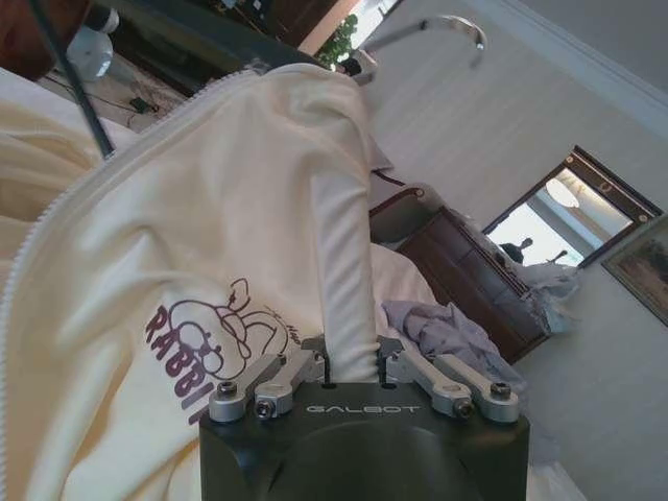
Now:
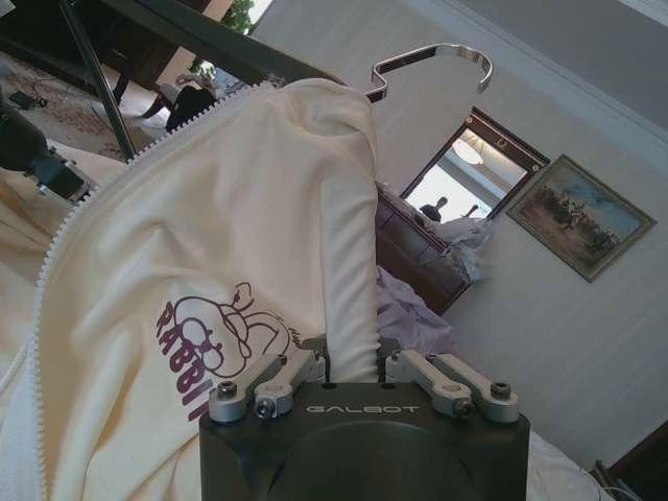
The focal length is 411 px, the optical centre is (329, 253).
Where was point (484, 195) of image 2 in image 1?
[577, 242]
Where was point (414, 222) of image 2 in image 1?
[495, 261]
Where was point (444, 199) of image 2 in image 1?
[529, 240]
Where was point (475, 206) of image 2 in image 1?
[564, 251]
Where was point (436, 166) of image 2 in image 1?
[525, 205]
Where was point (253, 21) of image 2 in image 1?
[354, 46]
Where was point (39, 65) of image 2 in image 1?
[158, 76]
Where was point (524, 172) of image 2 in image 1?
[628, 222]
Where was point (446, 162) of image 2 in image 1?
[536, 202]
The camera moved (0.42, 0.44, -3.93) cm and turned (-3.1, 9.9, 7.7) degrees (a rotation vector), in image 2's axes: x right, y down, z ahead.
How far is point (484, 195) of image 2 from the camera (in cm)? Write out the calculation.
Same point in image 1: (577, 242)
Lens distortion: small
Corrected for the turn = (577, 242) rotated by (3.1, -9.9, -7.7) degrees = (485, 195)
Shift in x = 485 - 484 = 1 px, too small to triangulate
Depth by eye ≈ 328.2 cm
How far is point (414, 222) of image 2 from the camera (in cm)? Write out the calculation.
Same point in image 1: (495, 261)
Lens distortion: small
Corrected for the turn = (495, 261) rotated by (3.1, -9.9, -7.7) degrees = (416, 222)
Shift in x = 416 - 414 = 2 px, too small to triangulate
Depth by eye ≈ 303.8 cm
